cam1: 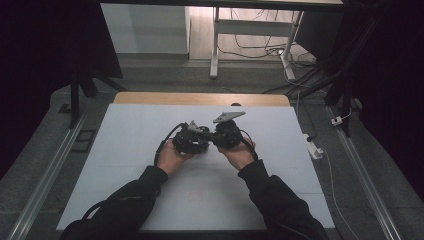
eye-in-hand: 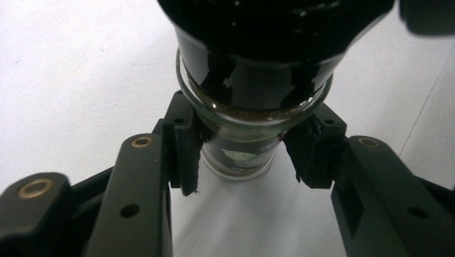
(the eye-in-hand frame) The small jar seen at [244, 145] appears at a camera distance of 0.068 meters.
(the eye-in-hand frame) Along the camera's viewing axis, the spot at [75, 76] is 0.151 meters out.
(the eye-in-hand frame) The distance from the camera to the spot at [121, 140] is 0.135 meters.
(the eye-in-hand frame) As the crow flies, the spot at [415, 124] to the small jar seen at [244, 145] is 0.132 meters.
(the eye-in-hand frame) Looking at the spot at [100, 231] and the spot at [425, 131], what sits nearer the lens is the spot at [100, 231].
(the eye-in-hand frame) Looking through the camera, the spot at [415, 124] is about 0.141 meters away.
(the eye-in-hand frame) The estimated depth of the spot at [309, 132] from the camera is 0.070 meters.
